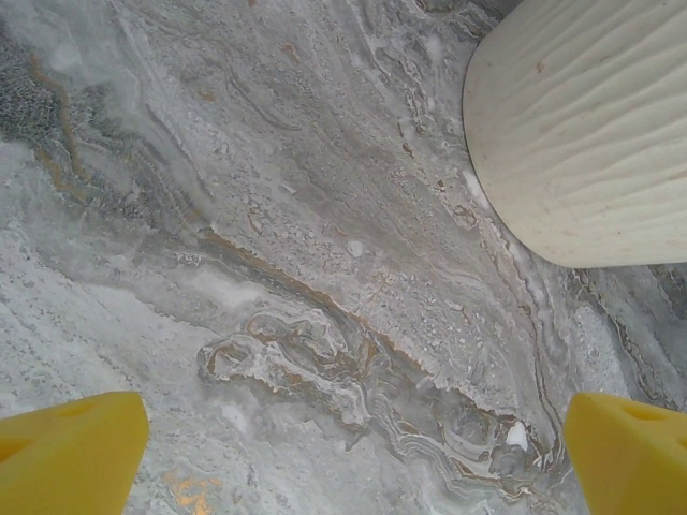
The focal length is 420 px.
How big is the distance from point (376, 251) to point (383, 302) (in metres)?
0.03

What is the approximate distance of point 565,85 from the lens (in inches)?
9.28

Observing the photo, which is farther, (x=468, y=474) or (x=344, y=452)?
(x=468, y=474)

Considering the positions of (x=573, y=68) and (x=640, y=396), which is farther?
(x=640, y=396)

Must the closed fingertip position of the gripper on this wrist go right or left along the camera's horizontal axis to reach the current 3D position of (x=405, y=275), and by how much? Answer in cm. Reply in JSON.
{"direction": "right", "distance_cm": 3.5}

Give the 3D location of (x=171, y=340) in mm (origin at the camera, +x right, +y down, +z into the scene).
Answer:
(-87, 40, 205)

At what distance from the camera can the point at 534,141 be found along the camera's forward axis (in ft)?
0.86

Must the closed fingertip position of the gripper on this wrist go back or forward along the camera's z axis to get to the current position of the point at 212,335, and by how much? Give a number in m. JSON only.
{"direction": "forward", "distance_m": 0.121}

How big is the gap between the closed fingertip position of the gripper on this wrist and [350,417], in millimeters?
158

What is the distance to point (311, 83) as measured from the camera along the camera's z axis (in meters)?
0.26

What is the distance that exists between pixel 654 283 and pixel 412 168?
28.8 cm

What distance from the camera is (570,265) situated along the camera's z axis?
1.087 ft

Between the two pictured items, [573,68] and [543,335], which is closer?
[573,68]

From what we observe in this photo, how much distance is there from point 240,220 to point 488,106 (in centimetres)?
18.8

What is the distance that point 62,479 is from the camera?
0.227 feet

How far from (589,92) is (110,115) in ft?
0.82

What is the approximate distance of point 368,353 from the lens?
25.2cm

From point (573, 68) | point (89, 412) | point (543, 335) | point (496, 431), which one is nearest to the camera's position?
point (89, 412)

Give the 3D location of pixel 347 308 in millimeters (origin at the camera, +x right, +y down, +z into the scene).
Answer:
(-1, 30, 250)

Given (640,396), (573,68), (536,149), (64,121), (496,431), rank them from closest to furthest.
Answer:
(64,121) < (573,68) < (536,149) < (496,431) < (640,396)

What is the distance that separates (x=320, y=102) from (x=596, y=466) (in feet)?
0.78

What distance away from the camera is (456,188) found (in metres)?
0.30

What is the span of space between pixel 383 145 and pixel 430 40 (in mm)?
102

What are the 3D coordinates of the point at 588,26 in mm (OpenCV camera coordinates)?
(128, -123, 221)

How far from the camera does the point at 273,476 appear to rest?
0.22 m

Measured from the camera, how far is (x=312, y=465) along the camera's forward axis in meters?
0.23

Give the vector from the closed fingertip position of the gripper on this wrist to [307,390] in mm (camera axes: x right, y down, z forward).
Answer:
(-24, 38, 139)
